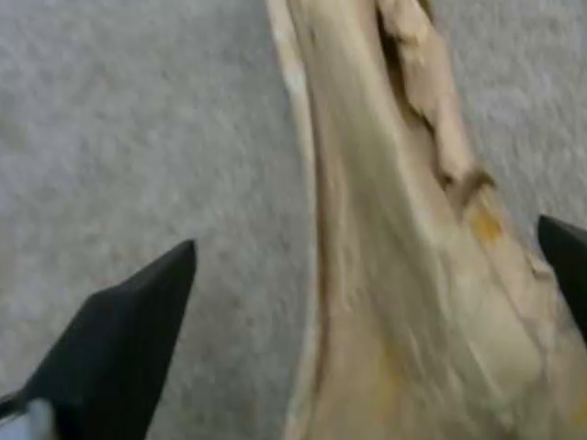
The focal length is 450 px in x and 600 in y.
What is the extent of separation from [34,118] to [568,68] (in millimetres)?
189

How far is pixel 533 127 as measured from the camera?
0.143 meters

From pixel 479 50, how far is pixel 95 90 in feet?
0.458

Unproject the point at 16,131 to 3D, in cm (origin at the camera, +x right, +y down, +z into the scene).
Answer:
(-9.6, -2.3, 16.4)

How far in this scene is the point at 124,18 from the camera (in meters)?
0.180

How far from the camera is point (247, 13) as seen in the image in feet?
0.580

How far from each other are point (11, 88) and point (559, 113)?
194mm

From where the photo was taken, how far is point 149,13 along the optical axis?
180mm

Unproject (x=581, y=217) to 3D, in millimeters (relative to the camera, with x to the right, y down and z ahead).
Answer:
(87, -1, 129)

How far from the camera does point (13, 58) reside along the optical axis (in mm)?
177

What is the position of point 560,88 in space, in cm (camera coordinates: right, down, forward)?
(9.2, -3.4, 14.7)

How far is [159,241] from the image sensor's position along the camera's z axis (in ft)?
0.485

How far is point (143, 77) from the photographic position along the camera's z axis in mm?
169

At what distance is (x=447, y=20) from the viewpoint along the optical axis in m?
0.164

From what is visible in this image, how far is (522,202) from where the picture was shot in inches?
5.24
